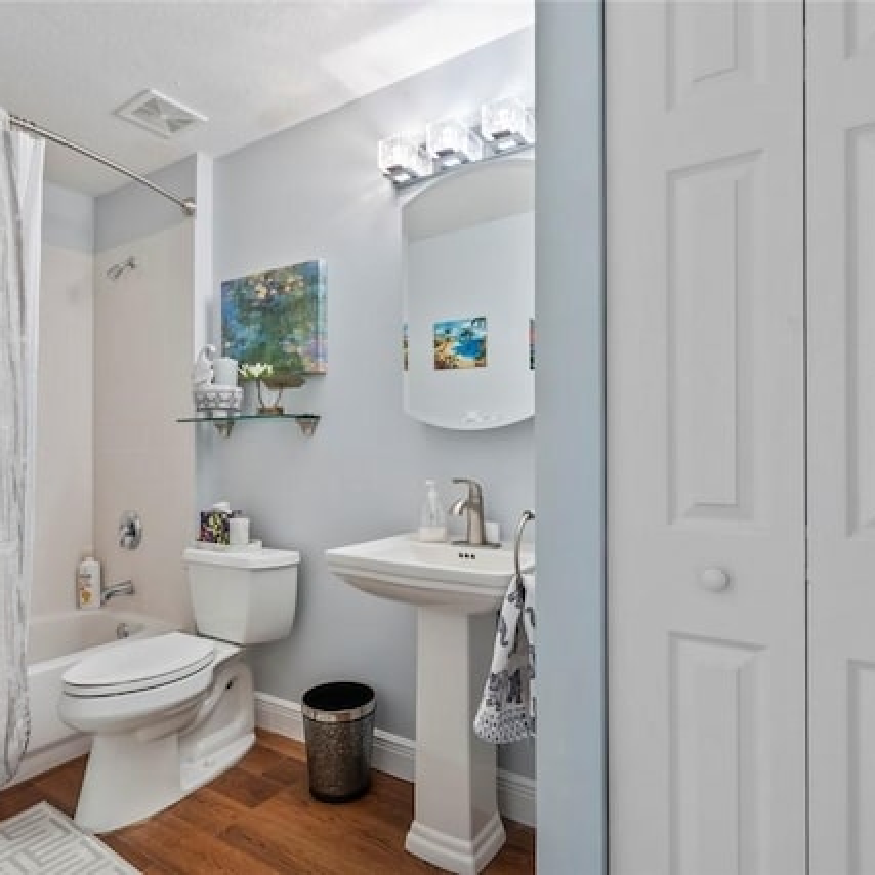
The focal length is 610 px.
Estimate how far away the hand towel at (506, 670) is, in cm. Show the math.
Edges: (515, 575), (515, 742)
Real size ≈ 37.9 cm
Apparent size = 742 − 575 = 167 px
Distance = focal length × real size / apparent size = 610 × 37.9 / 167 = 138.4 cm
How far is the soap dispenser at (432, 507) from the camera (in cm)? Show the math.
Edges: (432, 480), (432, 542)
Real size ≈ 19.6 cm
Apparent size = 542 − 480 = 62 px
Distance = focal length × real size / apparent size = 610 × 19.6 / 62 = 192.8 cm
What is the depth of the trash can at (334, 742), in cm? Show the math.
Edges: (339, 680), (339, 803)
Real size ≈ 38.4 cm
Apparent size = 803 − 680 = 123 px
Distance = focal length × real size / apparent size = 610 × 38.4 / 123 = 190.4 cm
